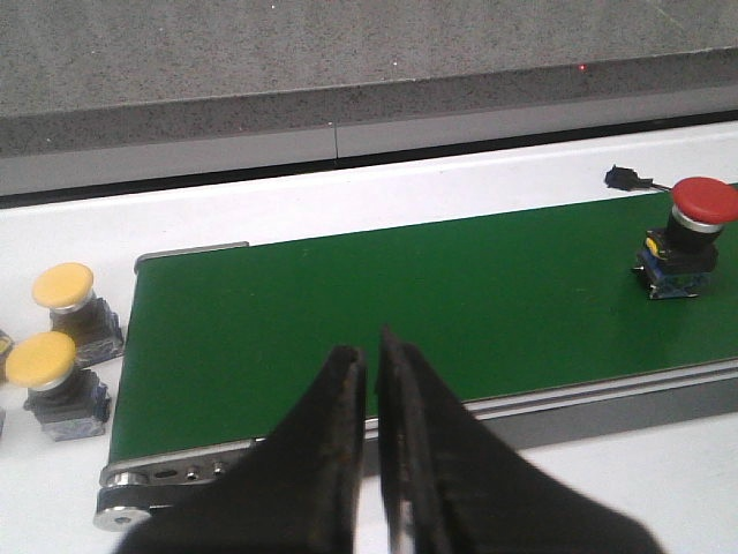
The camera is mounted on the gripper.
Query: How far off is the surface at (562, 121) from whoever took this picture?
A) 128.3 cm
B) 60.1 cm
Result: B
Query: Which lies at a shorter distance from the camera: the surface at (6, 244) or the surface at (106, 536)?
A) the surface at (106, 536)
B) the surface at (6, 244)
Result: A
Query: Is it the case that the surface at (703, 466) is closer to the camera than the surface at (25, 129)?
A) Yes
B) No
Result: A
